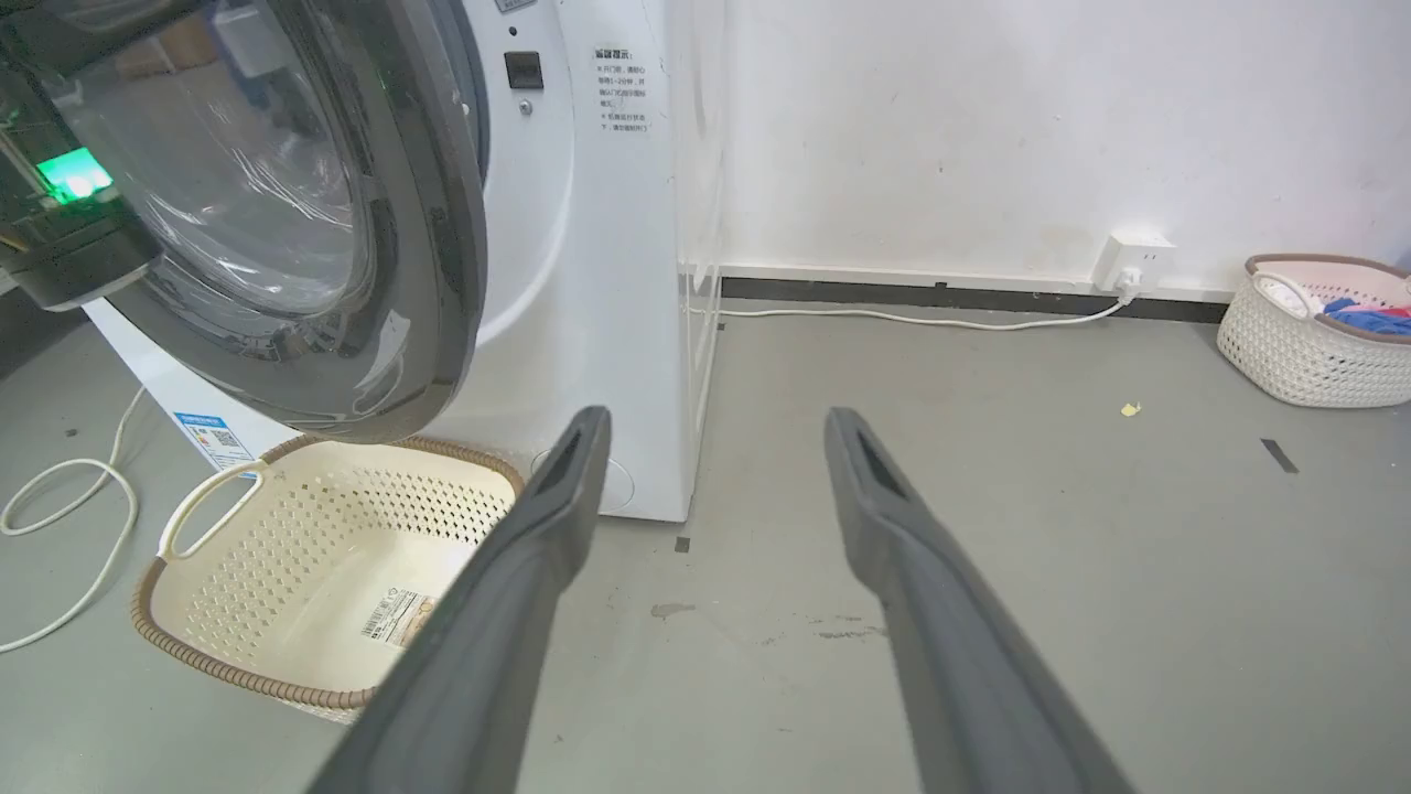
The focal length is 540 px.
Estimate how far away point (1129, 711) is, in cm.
48.8
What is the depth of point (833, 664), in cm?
53.3
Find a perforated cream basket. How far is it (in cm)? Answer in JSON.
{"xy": [291, 602], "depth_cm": 56.2}
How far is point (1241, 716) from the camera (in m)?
0.478
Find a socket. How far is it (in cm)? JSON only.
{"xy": [1139, 251], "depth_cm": 86.4}
